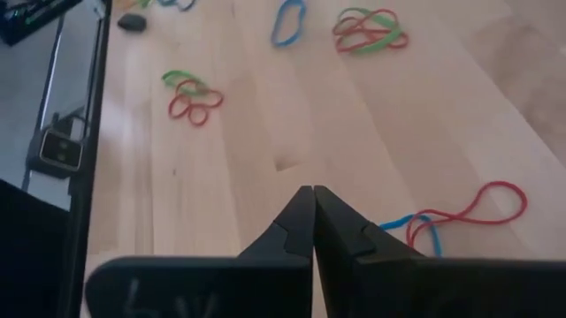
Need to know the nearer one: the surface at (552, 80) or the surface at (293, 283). The surface at (293, 283)
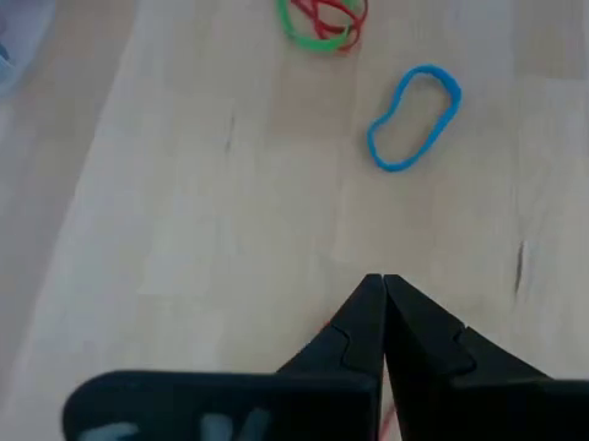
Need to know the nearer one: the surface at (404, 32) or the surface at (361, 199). The surface at (361, 199)
